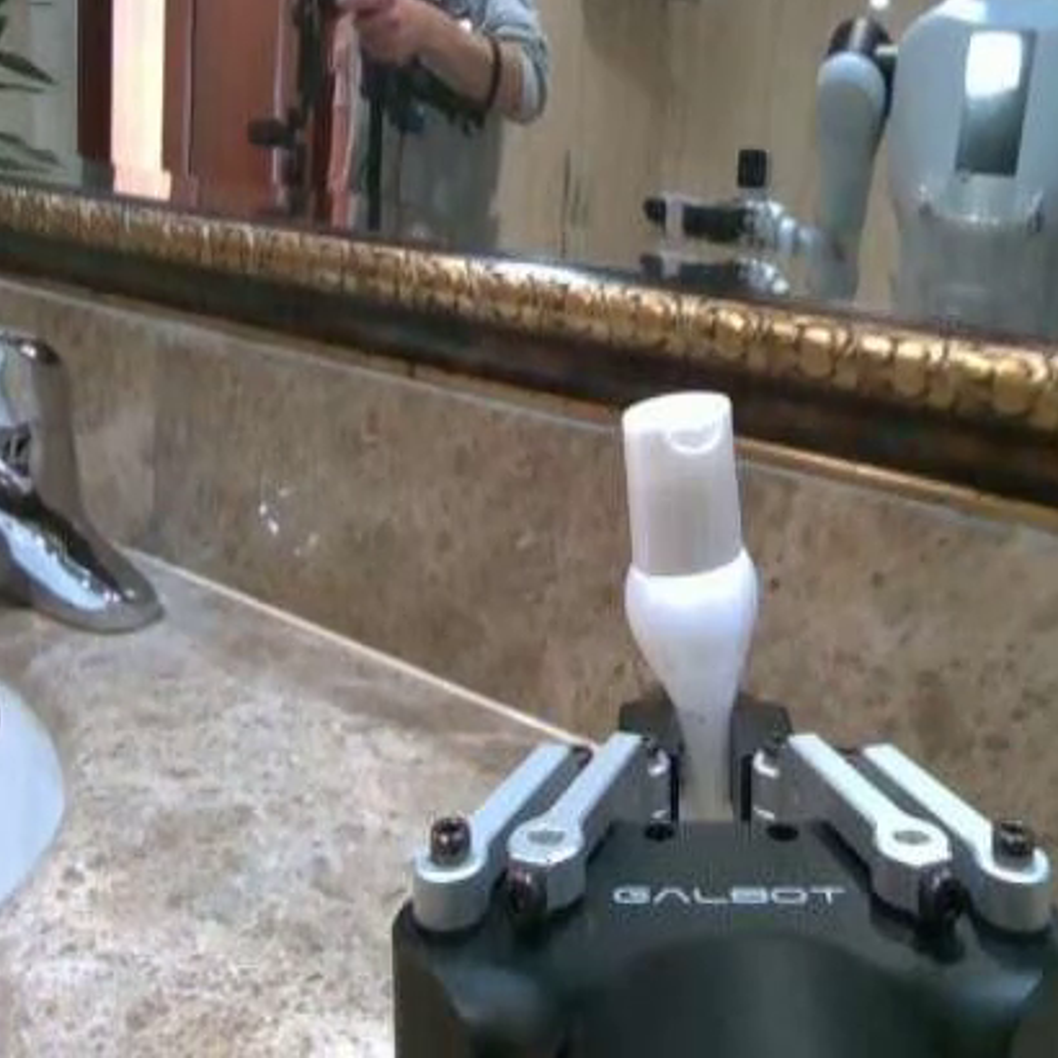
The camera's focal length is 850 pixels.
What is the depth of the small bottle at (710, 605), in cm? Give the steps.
Physical span ≈ 3.2 cm
Edges: (628, 607), (757, 605)
Span in the image = √((757 - 628)² + (607 - 605)²) = 129 px
Distance from the camera = focal length × physical span / span in the image = 850 × 3.2 / 129 = 21.1 cm
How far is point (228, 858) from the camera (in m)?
0.321
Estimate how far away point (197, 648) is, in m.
0.463
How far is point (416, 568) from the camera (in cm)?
46.9
